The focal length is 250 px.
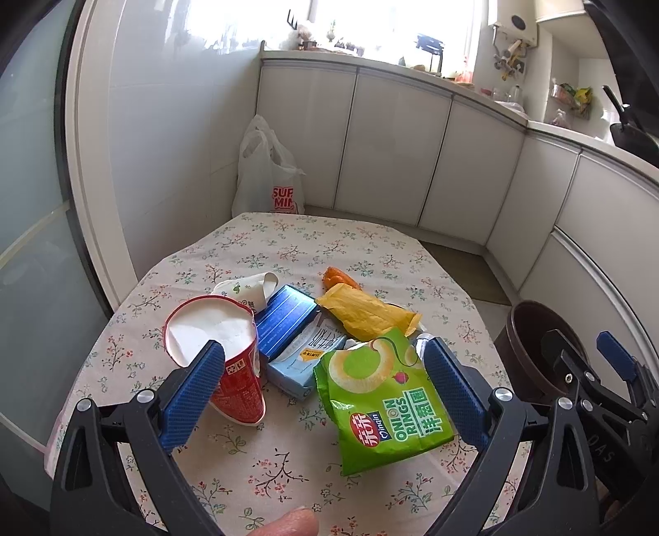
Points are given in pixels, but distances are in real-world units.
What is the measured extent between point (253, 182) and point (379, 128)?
1.807 feet

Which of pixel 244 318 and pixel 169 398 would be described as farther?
pixel 244 318

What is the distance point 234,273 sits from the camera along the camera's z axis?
1.369 feet

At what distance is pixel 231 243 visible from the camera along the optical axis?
0.493 m

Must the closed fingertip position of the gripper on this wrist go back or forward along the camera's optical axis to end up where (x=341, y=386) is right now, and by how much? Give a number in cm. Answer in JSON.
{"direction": "forward", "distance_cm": 8.4}

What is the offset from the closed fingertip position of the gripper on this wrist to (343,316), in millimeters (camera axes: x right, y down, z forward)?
(23, 18, 179)

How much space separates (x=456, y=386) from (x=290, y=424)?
0.694 feet

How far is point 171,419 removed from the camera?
0.060m

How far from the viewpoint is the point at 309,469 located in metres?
0.195

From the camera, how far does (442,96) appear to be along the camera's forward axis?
2.531ft

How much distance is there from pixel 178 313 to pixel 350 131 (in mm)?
969

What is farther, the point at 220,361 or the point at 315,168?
the point at 315,168

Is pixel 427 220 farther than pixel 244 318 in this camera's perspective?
Yes

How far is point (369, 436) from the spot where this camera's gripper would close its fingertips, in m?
0.116

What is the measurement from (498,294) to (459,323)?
77.5 centimetres

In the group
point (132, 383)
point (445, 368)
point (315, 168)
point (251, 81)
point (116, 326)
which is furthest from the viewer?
point (315, 168)

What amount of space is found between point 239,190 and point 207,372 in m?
0.932

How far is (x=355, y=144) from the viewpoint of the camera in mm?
955

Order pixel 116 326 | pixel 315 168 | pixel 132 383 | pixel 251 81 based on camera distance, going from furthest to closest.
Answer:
pixel 315 168
pixel 251 81
pixel 116 326
pixel 132 383

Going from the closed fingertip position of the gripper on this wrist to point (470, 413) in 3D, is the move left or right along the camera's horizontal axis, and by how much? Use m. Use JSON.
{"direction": "right", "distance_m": 0.051}

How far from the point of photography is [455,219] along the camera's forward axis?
1088mm

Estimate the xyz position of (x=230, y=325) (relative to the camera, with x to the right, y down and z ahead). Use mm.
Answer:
(-93, 52, 234)

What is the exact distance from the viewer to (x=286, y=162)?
926 mm

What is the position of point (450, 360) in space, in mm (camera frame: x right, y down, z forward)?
(51, 35, 89)

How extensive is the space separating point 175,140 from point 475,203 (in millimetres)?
1213

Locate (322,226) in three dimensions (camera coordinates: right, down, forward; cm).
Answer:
(-0.5, -11.1, 60.0)

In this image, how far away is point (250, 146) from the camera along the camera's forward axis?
82.8cm
